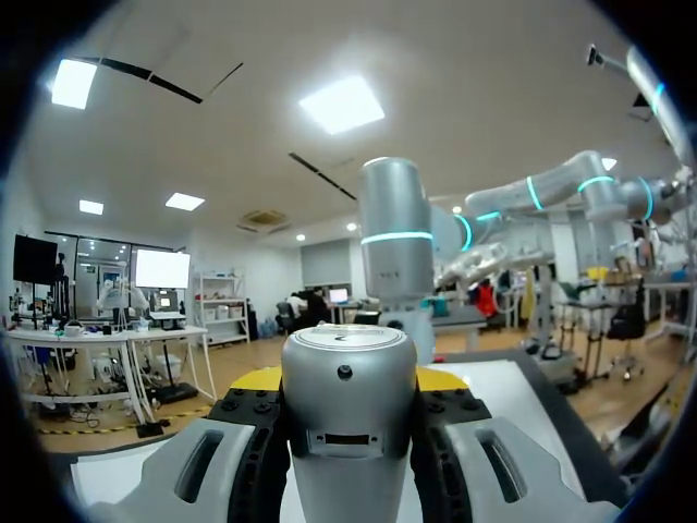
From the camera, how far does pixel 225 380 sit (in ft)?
7.324

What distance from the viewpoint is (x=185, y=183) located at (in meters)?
2.488

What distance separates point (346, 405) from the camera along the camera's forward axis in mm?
65

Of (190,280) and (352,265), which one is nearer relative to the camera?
(190,280)

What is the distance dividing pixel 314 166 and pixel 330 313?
356.3 centimetres

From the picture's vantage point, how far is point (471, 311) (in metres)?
2.015

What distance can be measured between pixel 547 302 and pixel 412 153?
2.279 meters

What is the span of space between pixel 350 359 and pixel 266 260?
583.1 cm

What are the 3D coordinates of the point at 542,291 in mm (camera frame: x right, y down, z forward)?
(1796, 211, 1643)

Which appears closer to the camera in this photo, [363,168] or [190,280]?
[363,168]

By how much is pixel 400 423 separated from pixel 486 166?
11.778 feet

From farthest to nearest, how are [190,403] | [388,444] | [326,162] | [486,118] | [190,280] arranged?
[190,280] → [326,162] → [486,118] → [190,403] → [388,444]

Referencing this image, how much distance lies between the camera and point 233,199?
10.888ft

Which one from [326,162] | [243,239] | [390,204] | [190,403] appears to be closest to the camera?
[390,204]

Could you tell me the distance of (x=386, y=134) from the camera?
2188 mm

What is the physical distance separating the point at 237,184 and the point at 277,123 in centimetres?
139.3

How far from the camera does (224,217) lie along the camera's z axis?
12.910ft

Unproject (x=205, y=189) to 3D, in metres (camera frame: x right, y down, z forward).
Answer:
(-2.205, -1.193, 2.769)

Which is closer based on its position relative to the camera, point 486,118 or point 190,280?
point 486,118

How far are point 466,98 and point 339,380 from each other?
7.993 ft

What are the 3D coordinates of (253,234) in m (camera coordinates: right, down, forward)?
(-2.451, -0.840, 5.221)

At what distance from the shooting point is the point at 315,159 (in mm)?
2590

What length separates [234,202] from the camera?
11.174 feet
